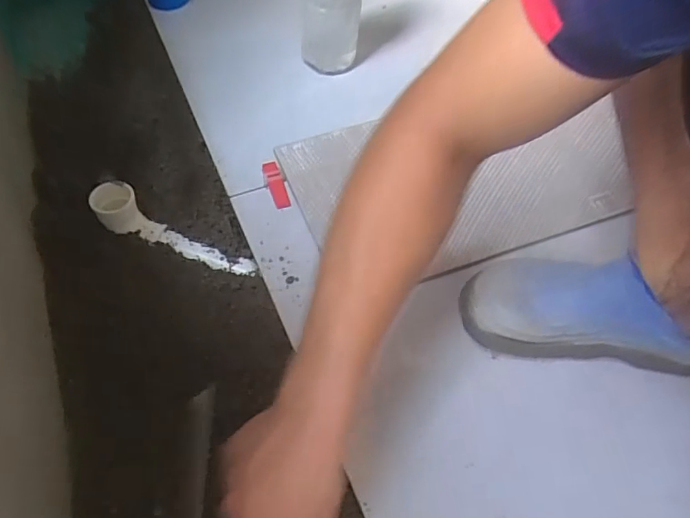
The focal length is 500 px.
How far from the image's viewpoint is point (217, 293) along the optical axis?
23.34 inches

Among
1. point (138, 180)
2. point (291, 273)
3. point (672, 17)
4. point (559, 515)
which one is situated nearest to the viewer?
point (672, 17)

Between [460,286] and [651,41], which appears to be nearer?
[651,41]

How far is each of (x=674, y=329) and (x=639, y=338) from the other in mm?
32

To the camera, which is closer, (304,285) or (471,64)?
(471,64)

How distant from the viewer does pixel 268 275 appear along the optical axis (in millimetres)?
613

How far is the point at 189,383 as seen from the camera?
528 millimetres

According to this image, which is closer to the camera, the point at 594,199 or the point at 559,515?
the point at 559,515

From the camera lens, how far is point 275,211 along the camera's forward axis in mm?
668

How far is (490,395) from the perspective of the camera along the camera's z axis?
1.843 ft

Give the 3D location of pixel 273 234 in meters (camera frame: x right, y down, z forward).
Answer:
(-0.096, -0.030, 0.644)

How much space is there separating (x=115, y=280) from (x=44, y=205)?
149mm

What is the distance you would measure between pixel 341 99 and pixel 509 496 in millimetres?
672

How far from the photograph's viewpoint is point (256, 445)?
0.339 metres

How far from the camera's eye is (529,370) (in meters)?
0.584

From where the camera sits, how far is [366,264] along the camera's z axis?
35.9 cm

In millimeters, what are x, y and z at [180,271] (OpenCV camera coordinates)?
(-210, 16, 608)

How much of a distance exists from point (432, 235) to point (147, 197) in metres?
0.447

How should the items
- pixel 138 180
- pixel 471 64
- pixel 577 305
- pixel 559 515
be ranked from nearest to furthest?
pixel 471 64
pixel 559 515
pixel 577 305
pixel 138 180

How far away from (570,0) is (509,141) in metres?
0.091

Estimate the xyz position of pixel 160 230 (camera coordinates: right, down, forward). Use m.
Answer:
(-0.247, -0.037, 0.640)

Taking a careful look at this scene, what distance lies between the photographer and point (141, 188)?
2.224 feet

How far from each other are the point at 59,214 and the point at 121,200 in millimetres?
85
